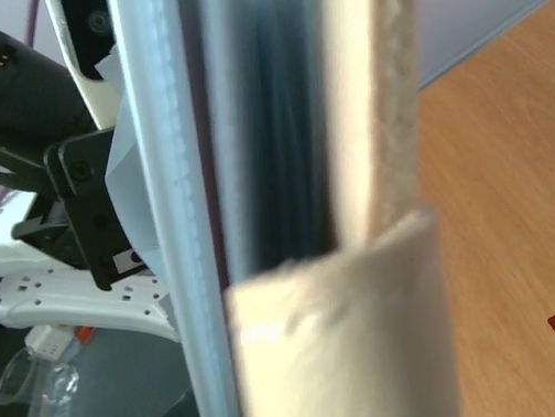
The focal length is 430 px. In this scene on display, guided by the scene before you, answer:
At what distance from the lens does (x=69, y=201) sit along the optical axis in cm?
16.5

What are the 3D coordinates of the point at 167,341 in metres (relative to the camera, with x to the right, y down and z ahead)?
(-0.171, 0.208, 0.695)

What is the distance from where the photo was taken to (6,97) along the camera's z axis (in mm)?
213

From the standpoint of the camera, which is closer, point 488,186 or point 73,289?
point 73,289

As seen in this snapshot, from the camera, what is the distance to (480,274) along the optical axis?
447mm

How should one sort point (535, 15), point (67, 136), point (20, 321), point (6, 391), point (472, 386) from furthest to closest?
point (6, 391) > point (535, 15) > point (20, 321) > point (472, 386) > point (67, 136)

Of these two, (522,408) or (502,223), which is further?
(502,223)

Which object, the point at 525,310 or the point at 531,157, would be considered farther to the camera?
the point at 531,157

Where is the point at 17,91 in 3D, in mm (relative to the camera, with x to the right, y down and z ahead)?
(-128, -58, 215)

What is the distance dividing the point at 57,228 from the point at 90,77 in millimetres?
161

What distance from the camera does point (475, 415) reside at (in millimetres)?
391

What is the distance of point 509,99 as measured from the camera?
1.723 ft

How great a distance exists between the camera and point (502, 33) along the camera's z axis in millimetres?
583

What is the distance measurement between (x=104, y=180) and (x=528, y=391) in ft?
1.29

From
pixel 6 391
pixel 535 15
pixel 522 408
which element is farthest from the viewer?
pixel 6 391

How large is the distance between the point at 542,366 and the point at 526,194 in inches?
7.03

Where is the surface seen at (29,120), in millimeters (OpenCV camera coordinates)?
(-125, -44, 220)

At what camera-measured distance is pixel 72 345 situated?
852mm

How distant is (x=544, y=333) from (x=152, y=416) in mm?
523

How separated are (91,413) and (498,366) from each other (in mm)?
628

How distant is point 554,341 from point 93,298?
1.440 ft

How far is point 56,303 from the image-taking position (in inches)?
17.29

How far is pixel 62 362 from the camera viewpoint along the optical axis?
0.82m
